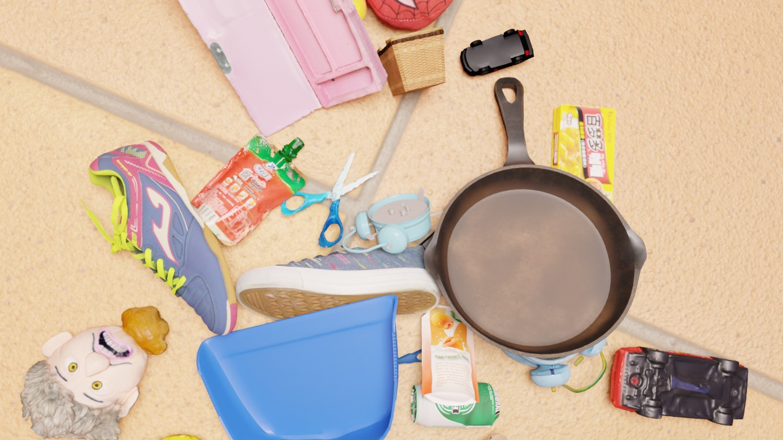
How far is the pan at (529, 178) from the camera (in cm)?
67.3
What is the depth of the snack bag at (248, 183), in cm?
67.3
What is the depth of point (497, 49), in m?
0.698
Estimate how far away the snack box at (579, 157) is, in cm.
72.4
